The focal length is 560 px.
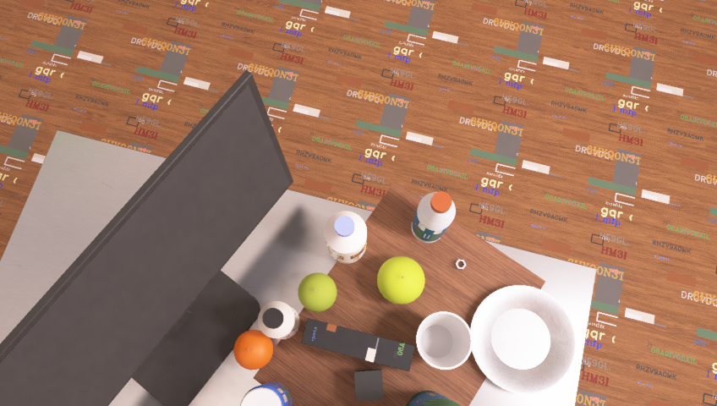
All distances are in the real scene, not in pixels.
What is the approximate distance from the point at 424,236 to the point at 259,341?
0.314m

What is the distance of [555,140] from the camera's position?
171.8 cm

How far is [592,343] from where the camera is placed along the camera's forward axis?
1.561m

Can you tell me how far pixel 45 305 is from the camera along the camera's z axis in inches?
19.76

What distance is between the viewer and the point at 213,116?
549 millimetres

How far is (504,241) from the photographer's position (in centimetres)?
163.7

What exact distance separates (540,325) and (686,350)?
905 mm

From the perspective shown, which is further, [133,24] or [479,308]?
[133,24]

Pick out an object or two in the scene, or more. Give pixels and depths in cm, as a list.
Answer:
- cup [444,340]: 92.1 cm
- plate [522,339]: 92.1 cm

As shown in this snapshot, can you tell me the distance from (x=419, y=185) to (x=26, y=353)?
4.180 ft

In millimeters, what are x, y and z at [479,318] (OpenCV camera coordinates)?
(201, 191, 919)

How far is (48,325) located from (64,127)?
1.402 meters

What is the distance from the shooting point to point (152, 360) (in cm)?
90.8

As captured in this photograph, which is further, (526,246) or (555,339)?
(526,246)

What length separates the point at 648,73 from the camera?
177.7 cm

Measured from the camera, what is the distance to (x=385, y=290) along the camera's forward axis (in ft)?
2.914

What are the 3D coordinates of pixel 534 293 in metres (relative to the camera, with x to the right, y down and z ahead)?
(0.294, 0.150, 0.929)

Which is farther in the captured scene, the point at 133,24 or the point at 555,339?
the point at 133,24
